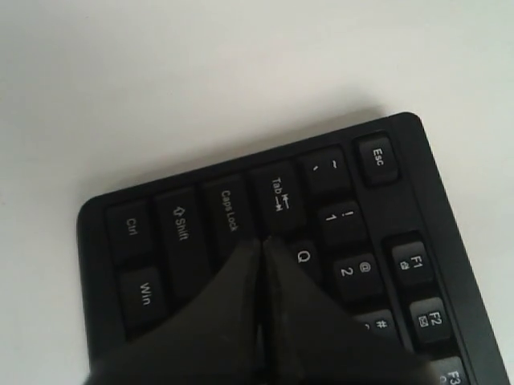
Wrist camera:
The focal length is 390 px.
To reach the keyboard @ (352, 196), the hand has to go right.
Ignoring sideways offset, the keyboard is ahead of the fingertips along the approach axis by 3.1cm.
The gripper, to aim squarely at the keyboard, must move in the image up.
